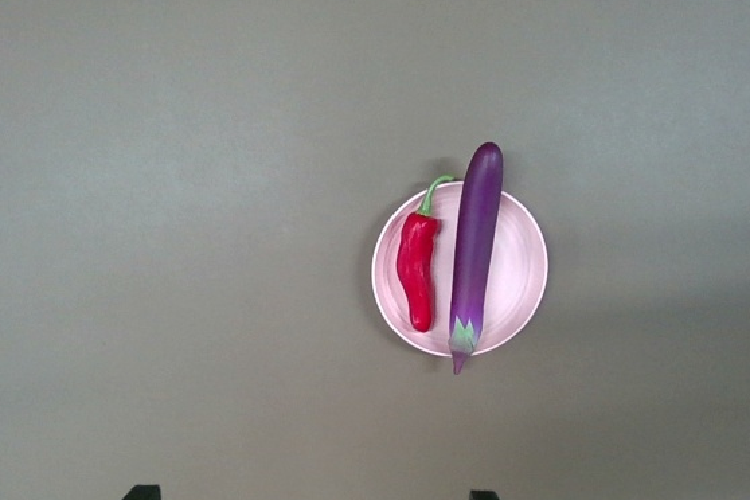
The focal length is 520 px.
**Tell me which way the pink plate @ (519, 261) should move sideways to be centred in the frame.**
left

**With the purple eggplant as the fixed target, is the pink plate @ (519, 261) moved down or up in the image?**
up

**Is the purple eggplant too wide to be grasped by fingers that can open only to 80 millimetres?**
no

**camera frame: the location of the pink plate @ (519, 261) relative to the red chili pepper @ (420, 230), as left/right, up/down, forward/back distances?**
122 millimetres to the right; 27 millimetres down; 47 millimetres forward

